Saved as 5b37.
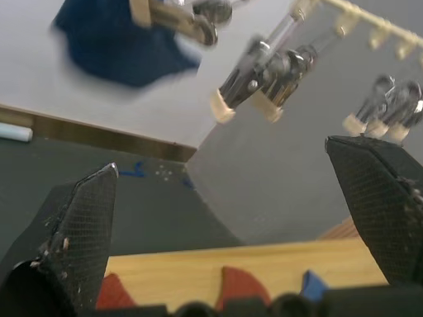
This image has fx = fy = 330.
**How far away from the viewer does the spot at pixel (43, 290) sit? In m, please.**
Around 0.063 metres.

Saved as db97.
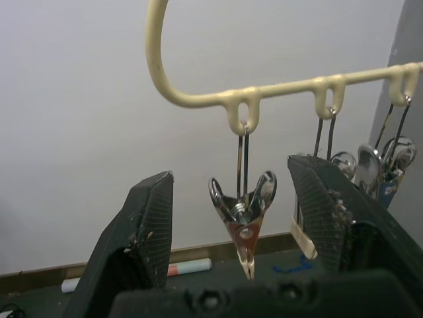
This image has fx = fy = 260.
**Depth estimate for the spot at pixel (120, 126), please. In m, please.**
Close to 0.605 metres.

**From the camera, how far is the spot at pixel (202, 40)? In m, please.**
Looks like 0.554 metres.

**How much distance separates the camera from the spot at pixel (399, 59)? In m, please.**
About 0.634 metres.

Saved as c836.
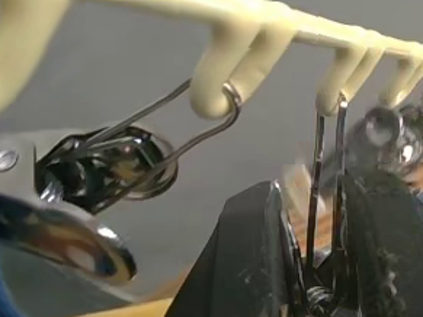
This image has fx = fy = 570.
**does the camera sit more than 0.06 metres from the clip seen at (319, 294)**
Yes

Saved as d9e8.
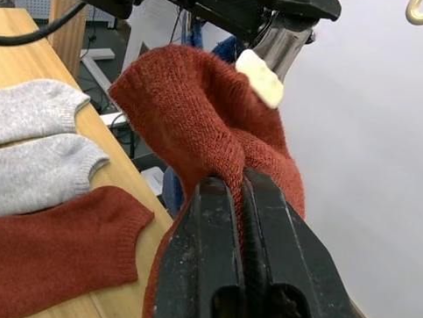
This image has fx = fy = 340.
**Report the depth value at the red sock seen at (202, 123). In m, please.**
That's 0.096 metres.

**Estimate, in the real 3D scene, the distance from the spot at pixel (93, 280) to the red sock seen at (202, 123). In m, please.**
Around 0.236 metres, point to point.

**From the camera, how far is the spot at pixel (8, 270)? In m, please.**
Looks like 0.256 metres.

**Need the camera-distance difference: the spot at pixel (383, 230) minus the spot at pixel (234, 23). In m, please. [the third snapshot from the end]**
Approximately -0.489 metres.

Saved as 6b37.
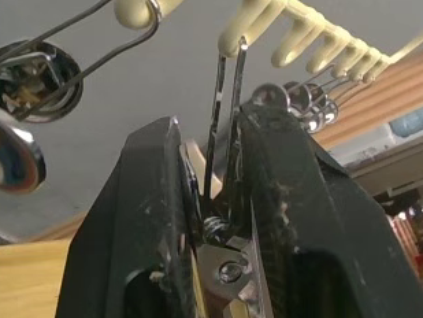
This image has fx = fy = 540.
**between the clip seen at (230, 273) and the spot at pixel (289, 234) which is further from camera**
The clip seen at (230, 273) sits farther back.

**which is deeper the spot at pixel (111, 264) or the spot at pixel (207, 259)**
The spot at pixel (207, 259).

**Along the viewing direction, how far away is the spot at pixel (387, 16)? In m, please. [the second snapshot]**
It's about 0.601 metres away.

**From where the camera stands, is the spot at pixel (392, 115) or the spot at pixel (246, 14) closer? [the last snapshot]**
The nearer one is the spot at pixel (246, 14).

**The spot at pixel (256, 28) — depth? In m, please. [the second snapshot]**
0.562 metres from the camera.

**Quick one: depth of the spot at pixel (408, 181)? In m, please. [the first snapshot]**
0.071 metres from the camera.

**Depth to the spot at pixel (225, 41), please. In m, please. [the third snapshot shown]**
I'd say 0.077 metres.

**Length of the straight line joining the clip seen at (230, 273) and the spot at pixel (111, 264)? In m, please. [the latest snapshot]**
My estimate is 0.040 metres.

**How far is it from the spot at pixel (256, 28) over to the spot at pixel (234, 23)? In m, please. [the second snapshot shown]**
That's roughly 0.050 metres.

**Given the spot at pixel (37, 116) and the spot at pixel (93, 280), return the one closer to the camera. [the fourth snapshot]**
The spot at pixel (93, 280) is nearer the lens.

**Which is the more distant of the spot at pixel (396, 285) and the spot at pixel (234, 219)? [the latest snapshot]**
The spot at pixel (234, 219), I'd say.

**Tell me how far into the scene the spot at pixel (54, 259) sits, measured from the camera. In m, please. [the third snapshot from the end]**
I'd estimate 0.096 metres.

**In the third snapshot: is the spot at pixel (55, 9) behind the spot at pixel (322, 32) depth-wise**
No

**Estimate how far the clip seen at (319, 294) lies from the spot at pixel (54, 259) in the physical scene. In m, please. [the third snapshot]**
About 0.044 metres, straight-line.

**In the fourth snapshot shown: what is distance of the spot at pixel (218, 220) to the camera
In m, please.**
It's about 0.072 metres away.

